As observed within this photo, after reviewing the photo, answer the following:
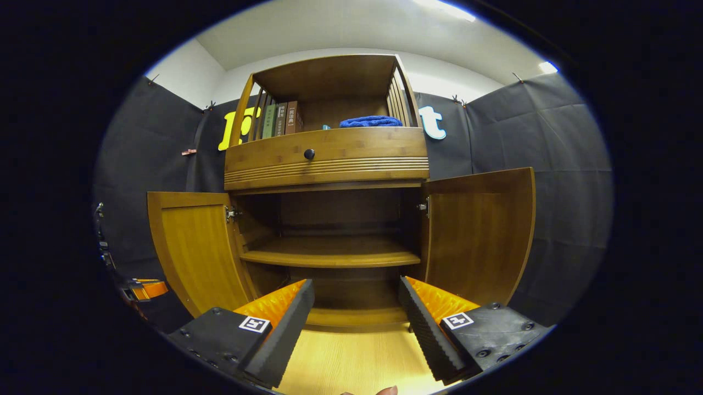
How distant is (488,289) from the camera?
162mm

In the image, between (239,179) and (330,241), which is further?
(330,241)

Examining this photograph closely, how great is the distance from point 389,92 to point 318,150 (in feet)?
1.93

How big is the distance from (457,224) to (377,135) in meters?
0.27

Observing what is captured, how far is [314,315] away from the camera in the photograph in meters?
0.51

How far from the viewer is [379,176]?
378mm

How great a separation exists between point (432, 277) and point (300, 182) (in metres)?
0.40

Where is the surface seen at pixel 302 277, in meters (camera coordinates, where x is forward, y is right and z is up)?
(0.804, -0.256, -0.441)

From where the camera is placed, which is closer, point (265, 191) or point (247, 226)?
point (265, 191)

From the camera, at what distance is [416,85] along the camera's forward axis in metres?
0.95

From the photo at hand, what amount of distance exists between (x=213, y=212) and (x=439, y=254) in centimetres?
51.3

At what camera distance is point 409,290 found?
0.373 ft

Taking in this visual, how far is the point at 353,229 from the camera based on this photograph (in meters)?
0.81

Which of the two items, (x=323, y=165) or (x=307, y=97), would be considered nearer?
(x=323, y=165)

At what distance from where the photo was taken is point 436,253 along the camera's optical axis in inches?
13.34

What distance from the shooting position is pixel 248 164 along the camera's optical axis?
0.36 meters

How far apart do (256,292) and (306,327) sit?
23.4cm

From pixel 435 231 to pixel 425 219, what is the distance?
0.171 feet

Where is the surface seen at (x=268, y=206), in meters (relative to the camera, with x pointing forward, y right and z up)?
(0.652, -0.338, -0.019)

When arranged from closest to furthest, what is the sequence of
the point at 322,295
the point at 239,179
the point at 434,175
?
the point at 239,179 → the point at 322,295 → the point at 434,175

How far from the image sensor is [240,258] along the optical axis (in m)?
0.40

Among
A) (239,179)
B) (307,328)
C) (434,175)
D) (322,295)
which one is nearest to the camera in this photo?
(239,179)

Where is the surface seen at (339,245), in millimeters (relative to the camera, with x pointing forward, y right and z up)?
(601, -48, -174)
